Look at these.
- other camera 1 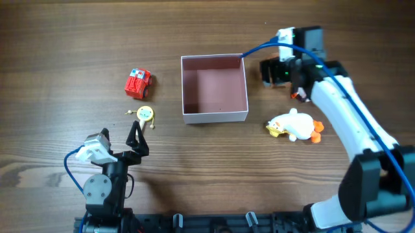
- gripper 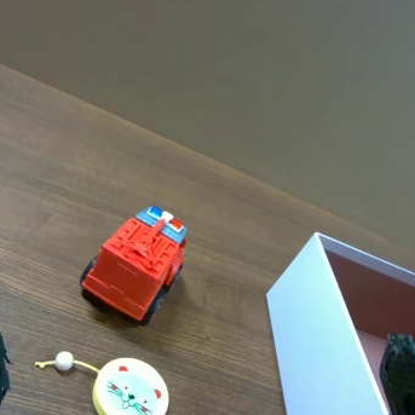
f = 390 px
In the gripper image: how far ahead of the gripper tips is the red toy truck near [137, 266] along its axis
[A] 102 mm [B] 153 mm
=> [B]
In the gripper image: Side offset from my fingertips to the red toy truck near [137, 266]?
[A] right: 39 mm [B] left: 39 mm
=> [B]
